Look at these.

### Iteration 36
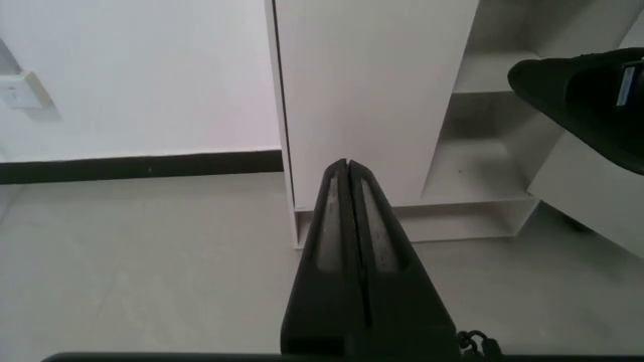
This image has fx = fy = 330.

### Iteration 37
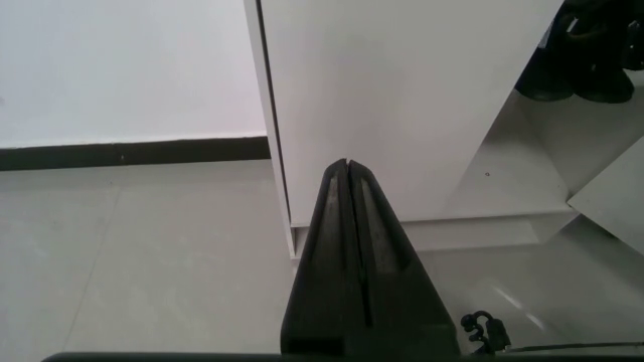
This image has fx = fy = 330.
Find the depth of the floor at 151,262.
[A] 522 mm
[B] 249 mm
A
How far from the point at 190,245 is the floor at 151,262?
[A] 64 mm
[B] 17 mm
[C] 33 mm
A
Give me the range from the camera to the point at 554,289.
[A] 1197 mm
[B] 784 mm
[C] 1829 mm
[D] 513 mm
D
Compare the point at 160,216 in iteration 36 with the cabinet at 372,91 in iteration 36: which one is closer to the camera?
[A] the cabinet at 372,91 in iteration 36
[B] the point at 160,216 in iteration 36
A
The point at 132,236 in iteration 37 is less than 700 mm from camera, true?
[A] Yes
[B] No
A
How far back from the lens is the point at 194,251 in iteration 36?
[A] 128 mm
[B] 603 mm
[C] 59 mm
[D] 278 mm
B
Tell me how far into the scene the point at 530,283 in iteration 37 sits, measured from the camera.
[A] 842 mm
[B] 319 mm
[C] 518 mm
C
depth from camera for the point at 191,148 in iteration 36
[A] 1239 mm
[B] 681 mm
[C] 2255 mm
B
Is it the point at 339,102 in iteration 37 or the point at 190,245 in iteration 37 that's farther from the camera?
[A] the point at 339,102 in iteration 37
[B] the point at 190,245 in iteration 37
B
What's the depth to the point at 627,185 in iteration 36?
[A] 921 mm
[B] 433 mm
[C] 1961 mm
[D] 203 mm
B
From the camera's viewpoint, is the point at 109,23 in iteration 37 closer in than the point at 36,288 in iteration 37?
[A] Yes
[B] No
A
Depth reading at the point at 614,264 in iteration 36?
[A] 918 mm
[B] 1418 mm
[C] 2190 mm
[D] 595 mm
D
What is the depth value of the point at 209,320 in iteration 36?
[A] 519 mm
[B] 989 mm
A
